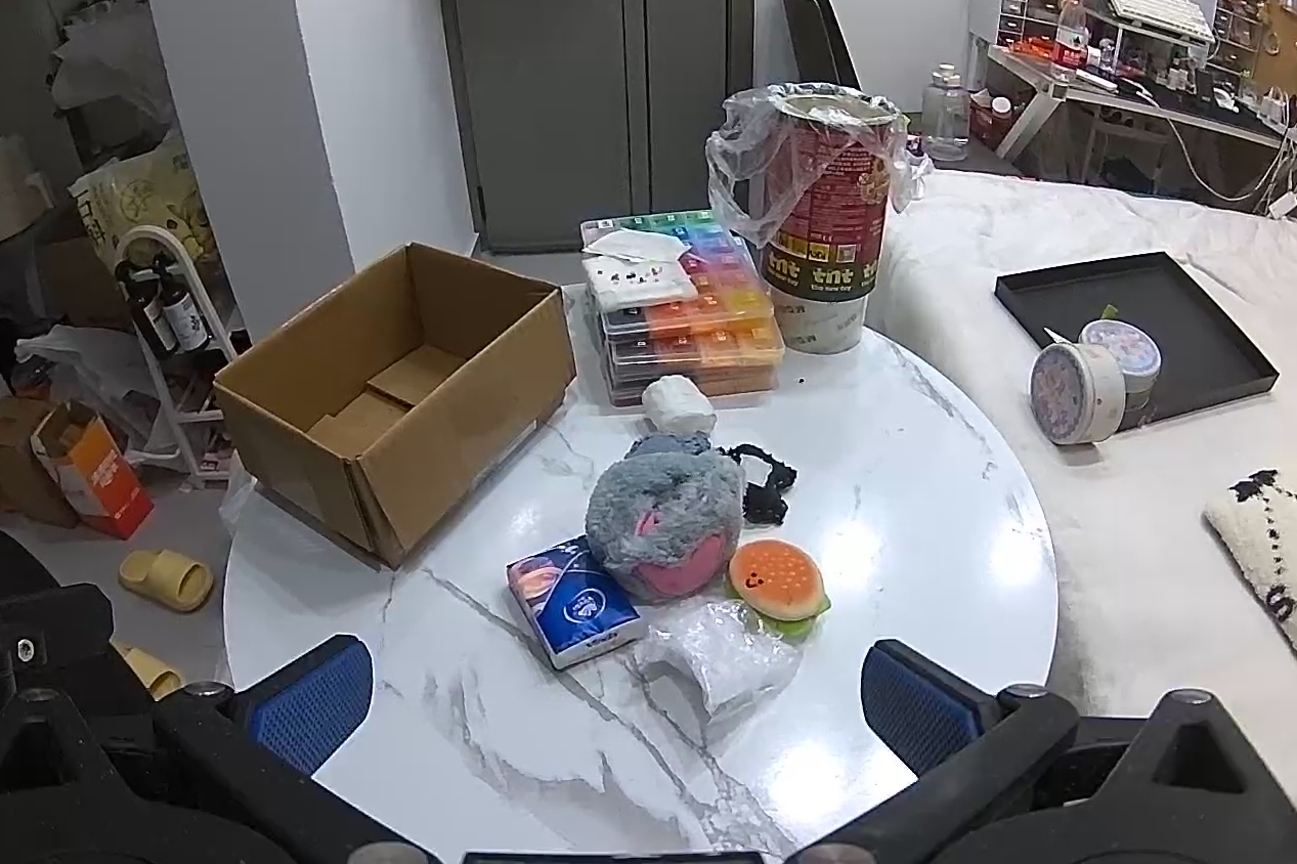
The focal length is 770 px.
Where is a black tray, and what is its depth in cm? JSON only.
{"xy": [1209, 362], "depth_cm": 95.4}
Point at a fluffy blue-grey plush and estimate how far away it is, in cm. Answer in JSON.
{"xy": [692, 491], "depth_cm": 42.0}
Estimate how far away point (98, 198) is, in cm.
108.2
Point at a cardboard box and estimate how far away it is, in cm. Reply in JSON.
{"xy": [368, 408], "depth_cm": 57.9}
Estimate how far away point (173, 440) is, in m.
1.439
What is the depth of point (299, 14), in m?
0.906
